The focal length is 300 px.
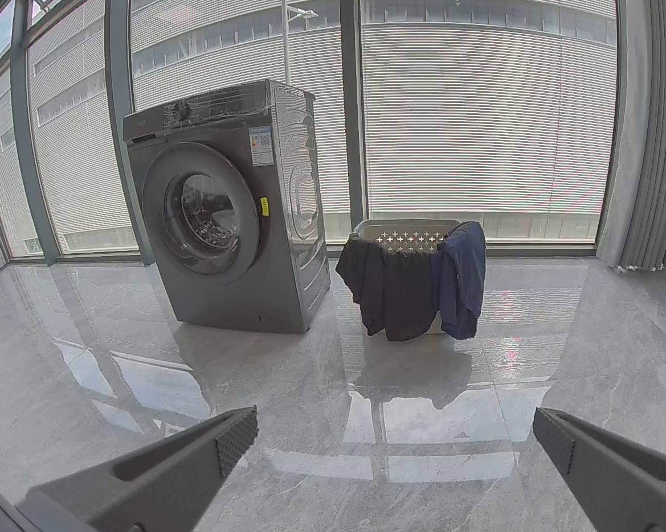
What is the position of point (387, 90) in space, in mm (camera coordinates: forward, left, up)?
(1347, -251, 894)

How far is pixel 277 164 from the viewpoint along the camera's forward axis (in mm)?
824

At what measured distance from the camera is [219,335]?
3.740 feet

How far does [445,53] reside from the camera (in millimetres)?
1200

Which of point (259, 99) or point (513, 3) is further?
point (513, 3)

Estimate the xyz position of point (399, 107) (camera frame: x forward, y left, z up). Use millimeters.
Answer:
(1372, -315, 813)

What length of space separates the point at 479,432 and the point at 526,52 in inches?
66.84

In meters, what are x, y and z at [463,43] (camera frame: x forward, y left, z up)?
(1.154, -0.602, 1.117)

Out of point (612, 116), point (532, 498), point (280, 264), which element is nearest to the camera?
point (532, 498)

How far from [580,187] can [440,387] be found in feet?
4.829

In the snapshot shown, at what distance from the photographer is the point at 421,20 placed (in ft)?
3.779

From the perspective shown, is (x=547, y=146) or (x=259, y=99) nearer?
(x=259, y=99)

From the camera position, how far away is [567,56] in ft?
3.366

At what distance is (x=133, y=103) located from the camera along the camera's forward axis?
1634 mm

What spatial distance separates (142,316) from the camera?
1334 mm

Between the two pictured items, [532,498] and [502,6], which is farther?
[502,6]

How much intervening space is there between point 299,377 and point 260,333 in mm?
303

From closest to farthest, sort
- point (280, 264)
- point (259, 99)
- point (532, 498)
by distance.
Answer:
1. point (532, 498)
2. point (259, 99)
3. point (280, 264)

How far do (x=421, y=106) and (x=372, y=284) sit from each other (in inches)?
40.57

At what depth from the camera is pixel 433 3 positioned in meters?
1.096

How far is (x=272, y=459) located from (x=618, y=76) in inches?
89.62

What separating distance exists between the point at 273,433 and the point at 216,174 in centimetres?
73.2

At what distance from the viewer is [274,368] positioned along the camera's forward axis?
0.944 metres
